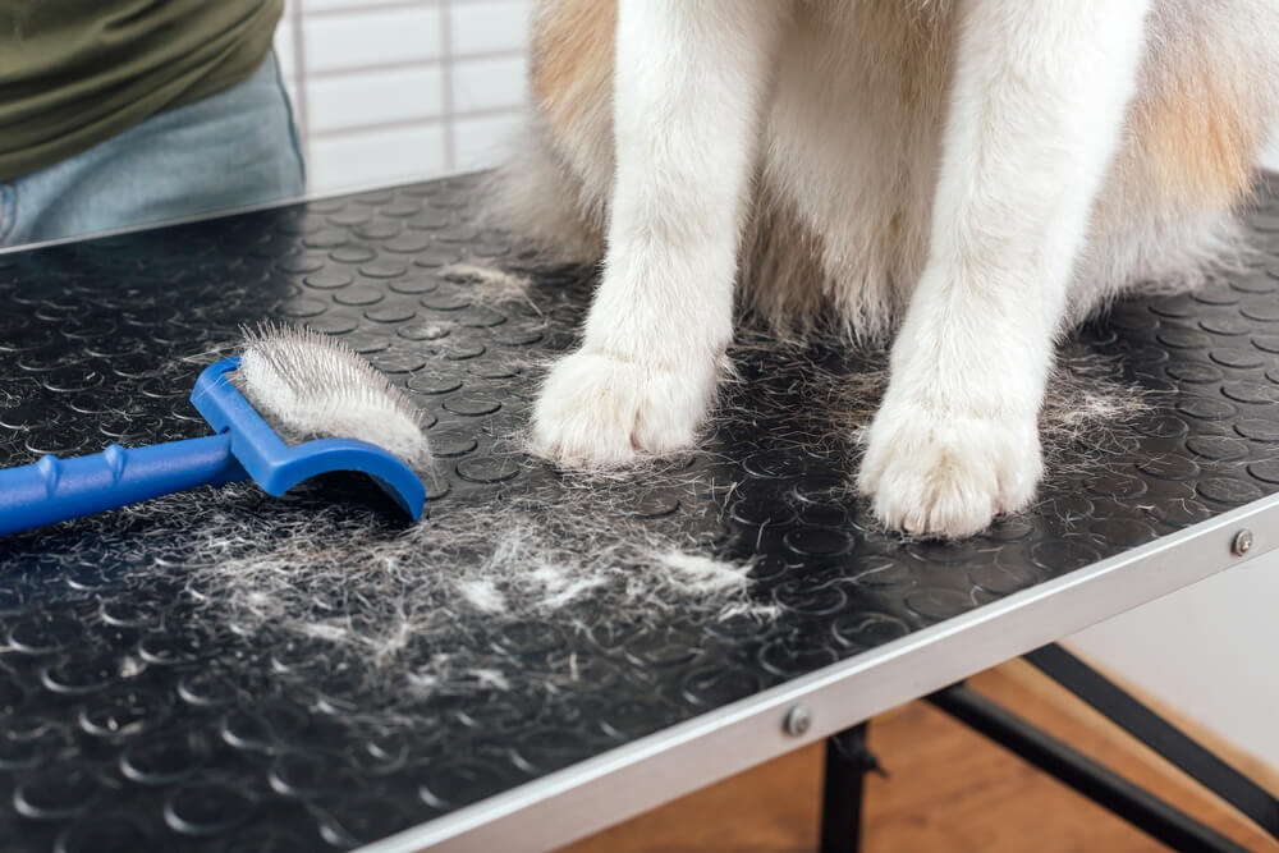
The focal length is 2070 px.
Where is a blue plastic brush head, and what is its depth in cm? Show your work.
Pixel: (296, 458)
Edge pixels: (191, 399), (423, 501)
Size in pixels = √((423 − 191)² + (501 − 399)²) = 253 px
Real size ≈ 9.0 cm
Distance from the camera = focal length × real size ÷ size in pixels = 2070 × 9.0 ÷ 253 = 73.6 cm
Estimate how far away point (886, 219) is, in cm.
90.9
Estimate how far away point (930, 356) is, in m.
0.804
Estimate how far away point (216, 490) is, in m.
0.771
